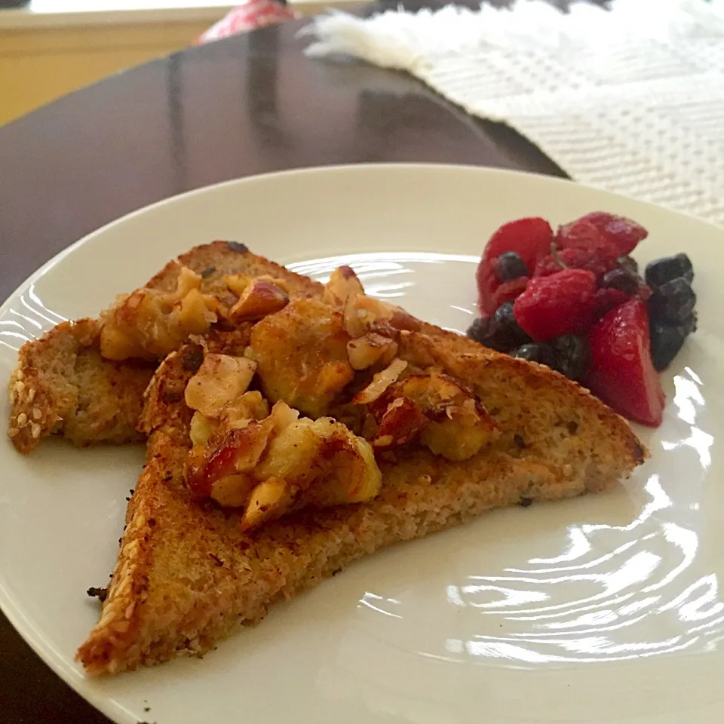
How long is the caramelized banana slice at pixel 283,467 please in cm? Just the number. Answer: 4
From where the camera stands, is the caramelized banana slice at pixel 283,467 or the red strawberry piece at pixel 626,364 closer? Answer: caramelized banana slice
